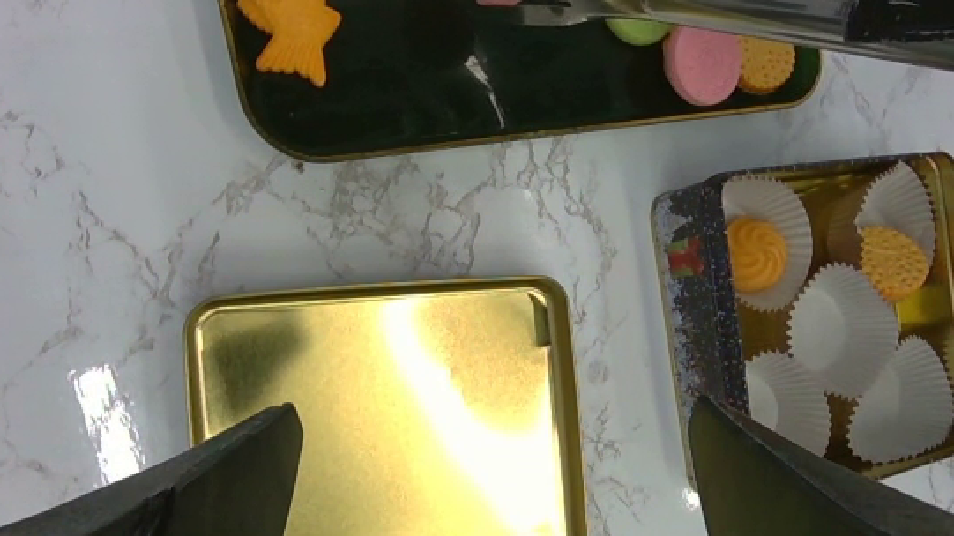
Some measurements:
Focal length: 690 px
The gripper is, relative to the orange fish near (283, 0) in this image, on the right.
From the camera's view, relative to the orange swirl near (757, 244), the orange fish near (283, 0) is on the left.
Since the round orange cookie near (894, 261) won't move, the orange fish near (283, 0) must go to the right in the image to meet it.
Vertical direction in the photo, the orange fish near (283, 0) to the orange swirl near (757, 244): down.
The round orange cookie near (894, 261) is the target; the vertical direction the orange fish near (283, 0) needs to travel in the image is down.
